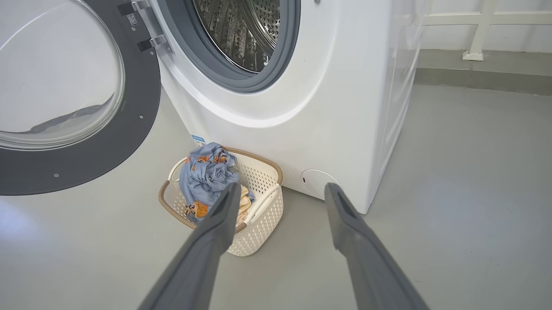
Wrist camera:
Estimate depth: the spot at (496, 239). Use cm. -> 38.0
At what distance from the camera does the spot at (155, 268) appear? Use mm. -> 492
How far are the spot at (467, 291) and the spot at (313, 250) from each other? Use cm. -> 26.4
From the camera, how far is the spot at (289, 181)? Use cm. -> 54.1
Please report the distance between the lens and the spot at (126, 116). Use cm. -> 47.6
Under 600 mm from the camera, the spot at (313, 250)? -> Yes.
